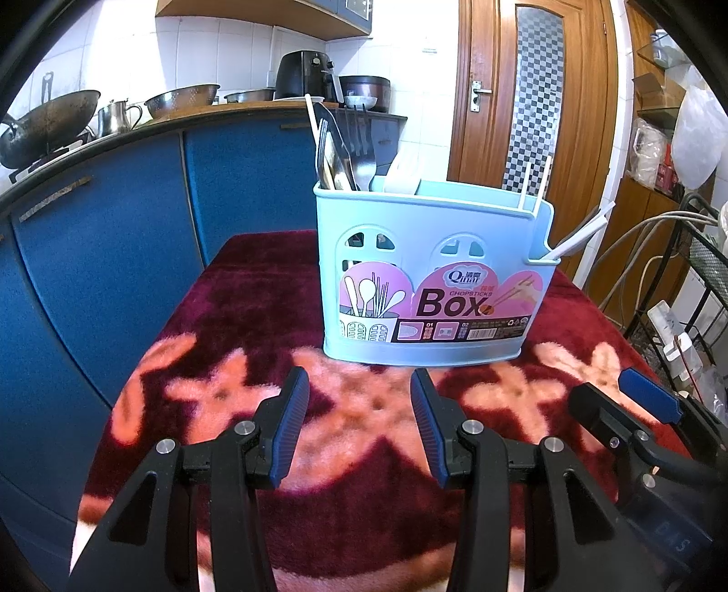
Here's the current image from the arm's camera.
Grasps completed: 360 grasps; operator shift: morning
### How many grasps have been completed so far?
360 grasps have been completed so far.

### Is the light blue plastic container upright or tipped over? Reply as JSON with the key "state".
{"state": "upright"}

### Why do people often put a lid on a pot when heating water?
A lid keeps heat in, so the water boils faster.

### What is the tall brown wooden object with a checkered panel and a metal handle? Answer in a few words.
A wooden door

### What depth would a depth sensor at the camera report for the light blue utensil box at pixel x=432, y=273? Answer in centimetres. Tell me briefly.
It's roughly 18.0 centimetres from the lens.

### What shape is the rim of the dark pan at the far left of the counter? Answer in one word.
Round

